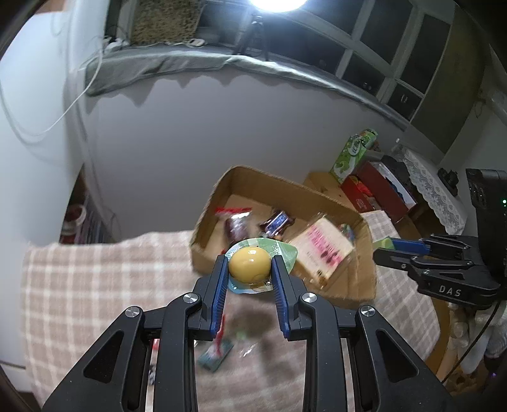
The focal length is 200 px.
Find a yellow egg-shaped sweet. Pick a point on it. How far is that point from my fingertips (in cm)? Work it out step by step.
Where the fingertips would meet: at (249, 261), depth ≈ 13.1 cm
Yellow egg-shaped sweet: at (250, 263), depth ≈ 11.1 cm
Forward = object depth − fingertip depth = 11.1 − 13.1 = -2.0 cm
Right of the fingertips ≈ 0.1 cm
Down from the fingertips ≈ -0.4 cm
Straight-line distance = √(forward² + right² + down²) = √((-2.0)² + 0.1² + (-0.4)²) = 2.0 cm
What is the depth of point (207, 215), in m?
0.249
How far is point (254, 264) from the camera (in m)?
0.111
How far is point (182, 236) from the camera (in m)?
0.278
